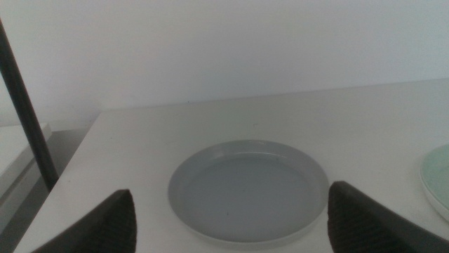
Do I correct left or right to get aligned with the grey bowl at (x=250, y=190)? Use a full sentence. Relative to my fingers, the grey bowl at (x=250, y=190) is on my right.
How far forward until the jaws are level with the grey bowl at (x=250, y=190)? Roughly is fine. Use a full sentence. The gripper's remaining advance to be level with the grey bowl at (x=250, y=190) is 0.23 meters.
